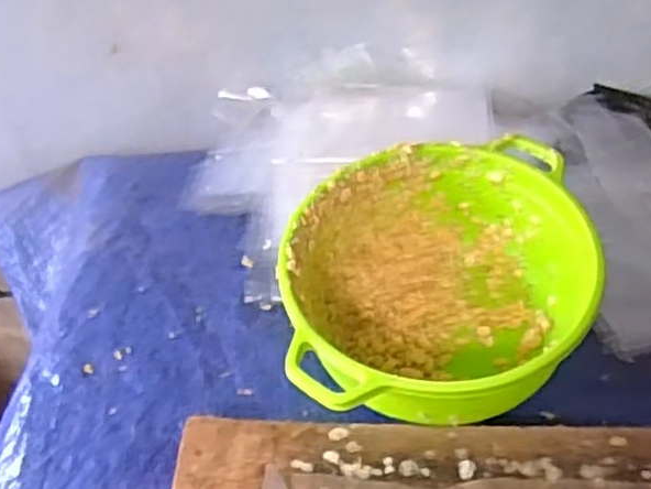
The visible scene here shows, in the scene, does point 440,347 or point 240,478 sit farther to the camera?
point 440,347

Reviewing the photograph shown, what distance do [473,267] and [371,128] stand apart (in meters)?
0.200

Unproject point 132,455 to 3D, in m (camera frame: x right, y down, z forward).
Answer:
(-0.130, 0.142, 0.519)

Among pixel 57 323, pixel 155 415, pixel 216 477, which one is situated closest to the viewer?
pixel 216 477

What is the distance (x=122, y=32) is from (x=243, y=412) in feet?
1.344

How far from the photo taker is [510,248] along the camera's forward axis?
1.999ft

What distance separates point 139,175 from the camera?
743mm

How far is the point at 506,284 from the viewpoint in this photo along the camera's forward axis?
604mm

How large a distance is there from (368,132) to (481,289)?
21.4 centimetres

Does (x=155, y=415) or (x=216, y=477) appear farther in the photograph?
(x=155, y=415)

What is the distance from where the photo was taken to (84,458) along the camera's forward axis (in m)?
0.515

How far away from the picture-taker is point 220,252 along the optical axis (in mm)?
660

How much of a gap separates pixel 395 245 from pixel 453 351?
10.8cm

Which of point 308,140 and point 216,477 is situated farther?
point 308,140

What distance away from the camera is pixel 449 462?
490 mm

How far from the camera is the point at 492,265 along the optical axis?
616 mm

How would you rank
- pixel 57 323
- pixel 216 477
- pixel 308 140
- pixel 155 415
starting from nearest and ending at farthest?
pixel 216 477, pixel 155 415, pixel 57 323, pixel 308 140

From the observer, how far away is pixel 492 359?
21.91 inches

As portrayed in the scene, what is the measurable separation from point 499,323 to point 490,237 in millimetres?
74

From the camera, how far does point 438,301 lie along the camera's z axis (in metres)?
0.593

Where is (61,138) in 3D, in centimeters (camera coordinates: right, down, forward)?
(-29.0, -11.6, 84.5)

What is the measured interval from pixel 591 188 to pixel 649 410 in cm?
21.0

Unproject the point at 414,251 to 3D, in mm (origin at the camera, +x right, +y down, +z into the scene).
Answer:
(72, 6, 631)
